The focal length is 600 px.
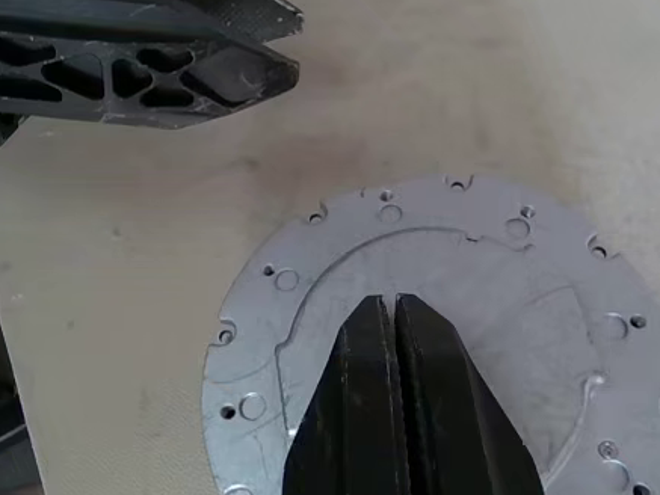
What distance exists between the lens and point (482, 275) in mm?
108

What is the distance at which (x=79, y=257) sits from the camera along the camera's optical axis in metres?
0.166

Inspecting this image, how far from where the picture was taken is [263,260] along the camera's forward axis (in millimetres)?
118

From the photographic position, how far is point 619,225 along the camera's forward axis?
15.1 centimetres

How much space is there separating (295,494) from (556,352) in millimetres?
54

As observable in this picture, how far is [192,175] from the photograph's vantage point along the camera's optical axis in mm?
172

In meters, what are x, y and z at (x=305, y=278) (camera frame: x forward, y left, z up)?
(0.115, 0.005, -0.006)

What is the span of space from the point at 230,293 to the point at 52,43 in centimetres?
6.0

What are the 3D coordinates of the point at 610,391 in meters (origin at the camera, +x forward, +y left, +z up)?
(0.092, -0.043, -0.022)

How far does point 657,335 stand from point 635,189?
0.070 m

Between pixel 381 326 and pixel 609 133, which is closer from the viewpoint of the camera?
pixel 381 326

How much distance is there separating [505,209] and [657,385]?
43 millimetres

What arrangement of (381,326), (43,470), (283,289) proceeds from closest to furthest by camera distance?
1. (381,326)
2. (283,289)
3. (43,470)

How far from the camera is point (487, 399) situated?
78mm

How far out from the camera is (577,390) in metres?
0.094

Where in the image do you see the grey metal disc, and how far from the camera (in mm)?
[450,242], 114 mm

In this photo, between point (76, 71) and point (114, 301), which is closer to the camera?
point (76, 71)

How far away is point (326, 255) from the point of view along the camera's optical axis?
0.117 m
